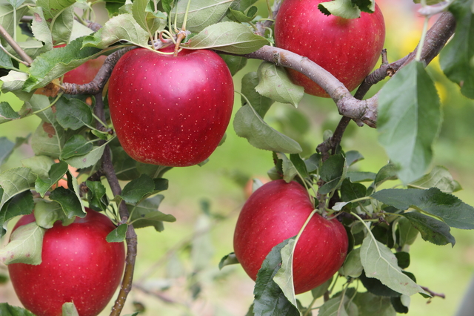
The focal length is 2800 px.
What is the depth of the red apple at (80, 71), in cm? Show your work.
Edge pixels: (54, 46), (106, 57)
Actual size ≈ 3.9 cm
Apparent size = sqrt((106 - 54)^2 + (57 - 46)^2) = 53 px
Distance from the camera = focal length * actual size / apparent size = 2800 * 3.9 / 53 = 206.0 cm
